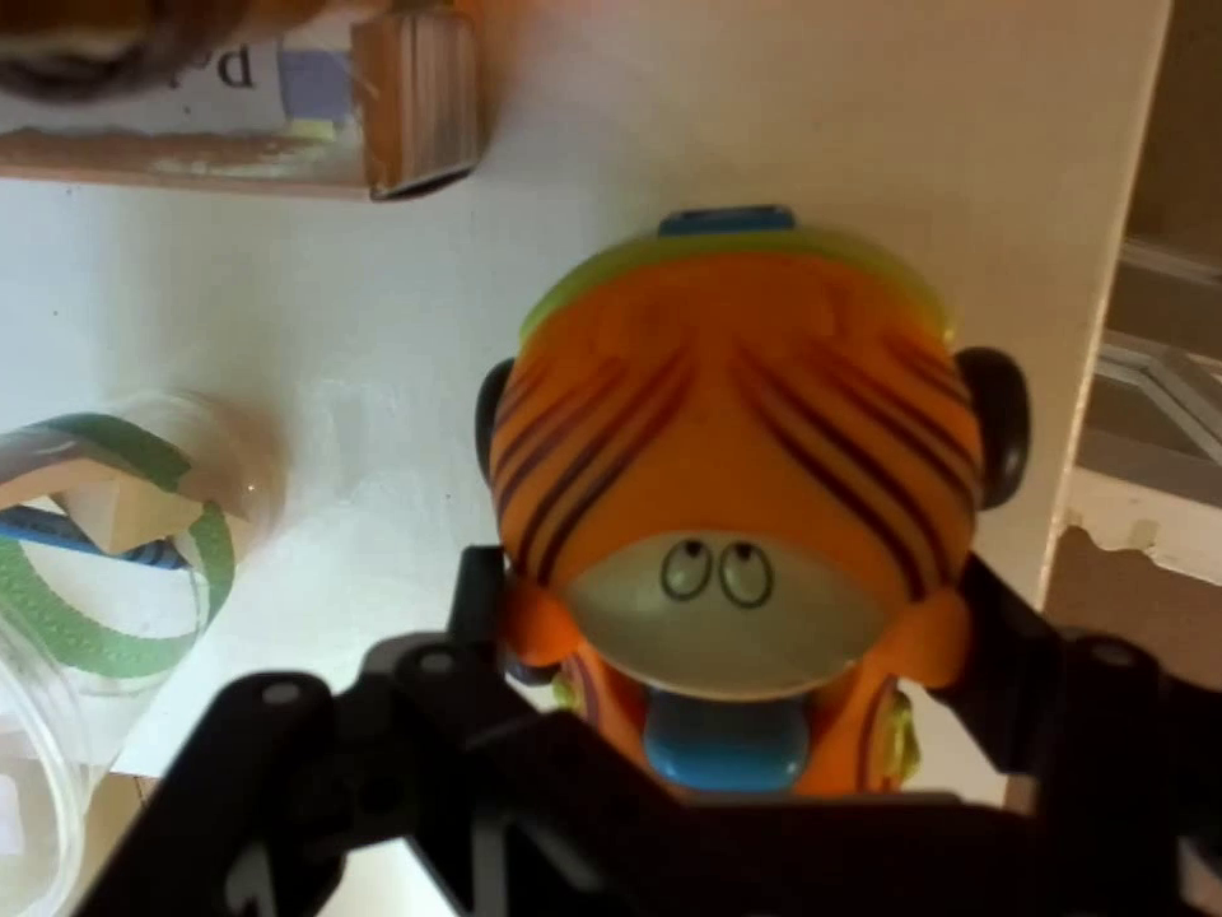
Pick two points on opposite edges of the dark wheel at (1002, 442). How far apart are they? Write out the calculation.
Physical size ≈ 2.6 cm
Opposite edges: (987, 348), (1012, 497)
Apparent size = sqrt((1012 - 987)^2 + (497 - 348)^2) = 151 px
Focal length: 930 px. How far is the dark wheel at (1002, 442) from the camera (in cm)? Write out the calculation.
Distance = focal length * physical size / apparent size = 930 * 2.6 / 151 = 16.0 cm
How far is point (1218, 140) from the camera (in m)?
1.073
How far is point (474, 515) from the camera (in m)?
0.236
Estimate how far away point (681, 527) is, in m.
0.134
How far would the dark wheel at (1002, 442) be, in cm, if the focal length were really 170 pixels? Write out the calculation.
Distance = focal length * physical size / apparent size = 170 * 2.6 / 151 = 2.9 cm
